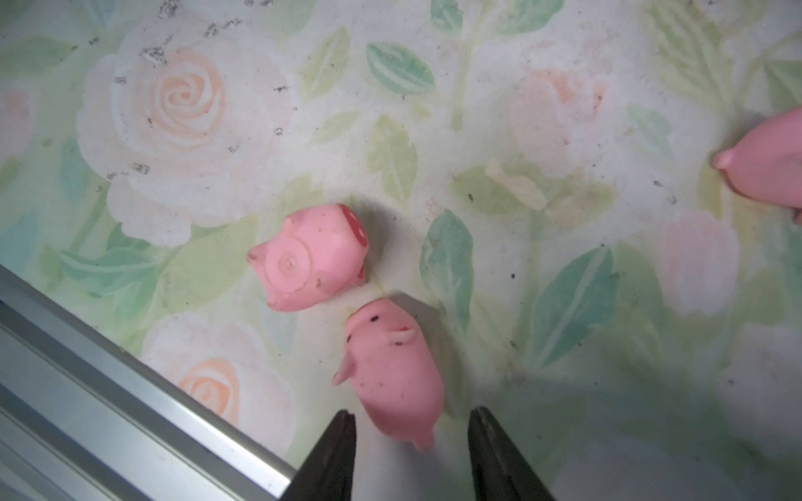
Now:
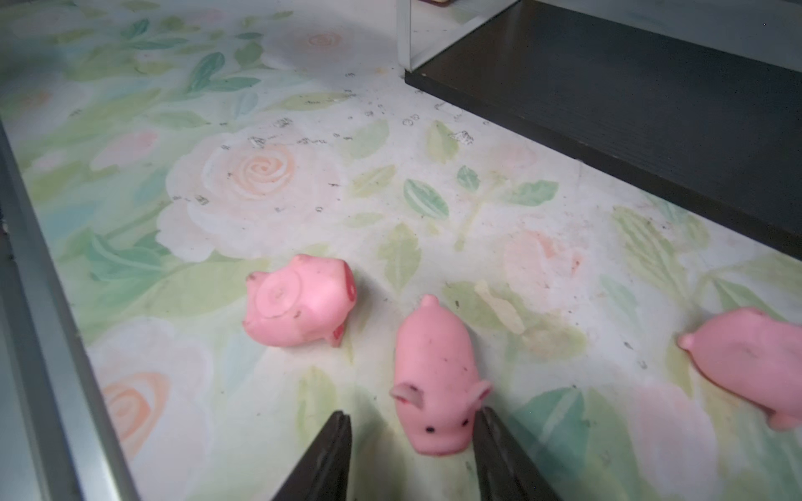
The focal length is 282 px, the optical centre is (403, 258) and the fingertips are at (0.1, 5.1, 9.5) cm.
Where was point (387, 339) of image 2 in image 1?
[409, 259]
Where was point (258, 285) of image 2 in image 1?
[263, 262]
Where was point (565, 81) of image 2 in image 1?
out of view
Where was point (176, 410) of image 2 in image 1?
[249, 380]
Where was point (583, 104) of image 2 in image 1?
out of view
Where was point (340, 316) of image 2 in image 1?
[358, 263]
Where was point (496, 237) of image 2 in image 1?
[498, 95]
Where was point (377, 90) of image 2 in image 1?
out of view
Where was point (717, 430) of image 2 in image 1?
[742, 242]
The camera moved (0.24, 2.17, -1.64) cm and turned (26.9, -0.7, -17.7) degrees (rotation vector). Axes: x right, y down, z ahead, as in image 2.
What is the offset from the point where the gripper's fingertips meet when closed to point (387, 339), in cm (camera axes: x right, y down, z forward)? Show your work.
In image 1: (409, 259)
Lens distortion: small
Without the rotation = (409, 259) rotated by (-26.9, 0.7, 17.7) degrees = (390, 403)
Shift in y = 403 − 339 = 64 px
Pixels from centre = 403 − 258 = 145 px
Depth = (focal length × move down − pixels from centre × move ahead) / shift = (282 × 2.17 − 145 × (-1.64)) / 64 = (611.94 − (-237.8)) / 64 = 849.74 / 64 = 13.3 cm
Right of the camera ≈ -0.8 cm
Down from the camera ≈ 3.5 cm
From the fingertips = (right, down, depth) − fingertips = (-0.8, 3.5, 13.3) − (0.1, 5.1, 9.5) = (-0.9, -1.6, 3.8) cm
If I closed now, would that point be between the fingertips? no
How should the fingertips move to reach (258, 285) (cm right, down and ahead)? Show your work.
In image 1: (263, 262)
Lens distortion: small
Without the rotation = (263, 262) rotated by (-26.9, 0.7, 17.7) degrees = (240, 354)
Shift in y = 354 − 285 = 69 px
Pixels from centre = 354 − 258 = 96 px
Depth = (focal length × move down − pixels from centre × move ahead) / shift = (282 × 2.17 − 96 × (-1.64)) / 69 = (611.94 − (-157.44)) / 69 = 769.38 / 69 = 11.2 cm
Right of the camera = (x − centre x) × depth / focal length = (258 − 403) × 11.2 / 282 = -5.8 cm
Down from the camera = (y − centre y) × depth / focal length = (285 − 258) × 11.2 / 282 = 1.1 cm
From the fingertips = (right, down, depth) − fingertips = (-5.8, 1.1, 11.2) − (0.1, 5.1, 9.5) = (-5.9, -4.0, 1.7) cm
If I closed now, would that point be between the fingertips? no
